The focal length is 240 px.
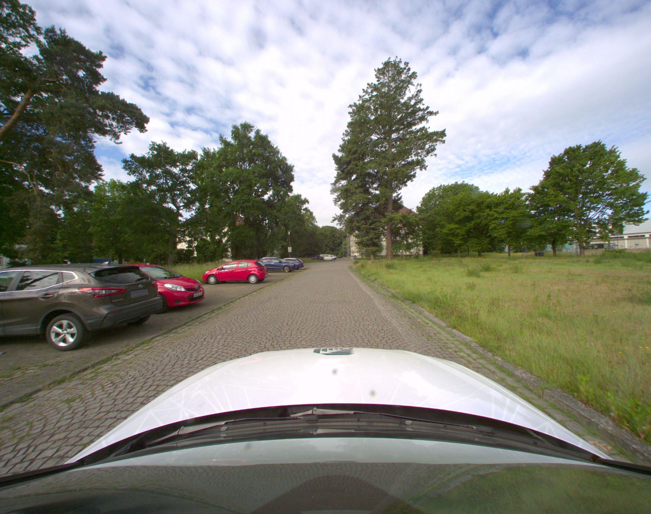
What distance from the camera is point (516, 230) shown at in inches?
1358

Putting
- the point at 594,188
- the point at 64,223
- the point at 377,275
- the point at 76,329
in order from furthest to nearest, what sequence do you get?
1. the point at 594,188
2. the point at 64,223
3. the point at 377,275
4. the point at 76,329

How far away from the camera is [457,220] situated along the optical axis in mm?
41082

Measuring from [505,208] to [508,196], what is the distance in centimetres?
184

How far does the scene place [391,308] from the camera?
22.0 feet

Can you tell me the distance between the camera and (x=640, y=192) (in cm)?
2244

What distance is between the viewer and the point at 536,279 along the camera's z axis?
10931 mm

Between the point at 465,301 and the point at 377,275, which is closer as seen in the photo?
the point at 465,301

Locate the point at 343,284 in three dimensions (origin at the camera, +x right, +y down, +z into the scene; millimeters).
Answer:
(700, 1451, 12395)

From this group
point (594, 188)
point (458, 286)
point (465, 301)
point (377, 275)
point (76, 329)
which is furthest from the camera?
point (594, 188)

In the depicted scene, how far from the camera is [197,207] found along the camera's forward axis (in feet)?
131

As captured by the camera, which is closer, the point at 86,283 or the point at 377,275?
the point at 86,283

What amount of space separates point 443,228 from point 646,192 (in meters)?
27.4

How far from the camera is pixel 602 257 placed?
62.9ft

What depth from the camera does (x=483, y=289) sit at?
27.6 ft

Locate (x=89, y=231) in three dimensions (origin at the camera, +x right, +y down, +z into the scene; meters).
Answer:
(-40.58, -4.06, 41.02)

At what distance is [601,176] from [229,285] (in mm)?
32490

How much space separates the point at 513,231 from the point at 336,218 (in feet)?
86.2

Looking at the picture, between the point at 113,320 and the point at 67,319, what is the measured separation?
722 mm

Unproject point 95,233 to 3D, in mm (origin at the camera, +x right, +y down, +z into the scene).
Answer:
(-45673, -4185, 47455)

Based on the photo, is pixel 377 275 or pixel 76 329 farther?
pixel 377 275

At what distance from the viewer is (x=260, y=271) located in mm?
14991

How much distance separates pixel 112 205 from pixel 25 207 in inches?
1085
